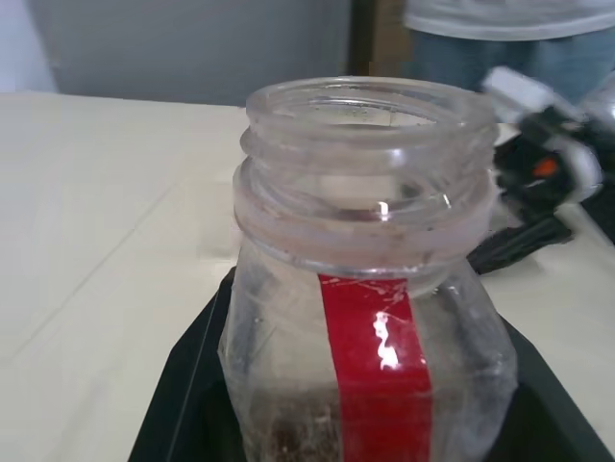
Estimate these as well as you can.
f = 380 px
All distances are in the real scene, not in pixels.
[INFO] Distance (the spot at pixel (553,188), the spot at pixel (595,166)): 2.2 cm
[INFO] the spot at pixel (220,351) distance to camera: 6.6 cm
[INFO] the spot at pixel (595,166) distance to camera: 20.4 cm
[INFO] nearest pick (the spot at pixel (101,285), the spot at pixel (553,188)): the spot at pixel (553,188)
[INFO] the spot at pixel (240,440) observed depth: 6.3 cm
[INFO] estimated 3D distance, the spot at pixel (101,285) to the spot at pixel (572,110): 31.2 cm
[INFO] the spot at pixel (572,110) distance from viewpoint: 21.4 cm
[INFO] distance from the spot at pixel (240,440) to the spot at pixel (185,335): 2.1 cm
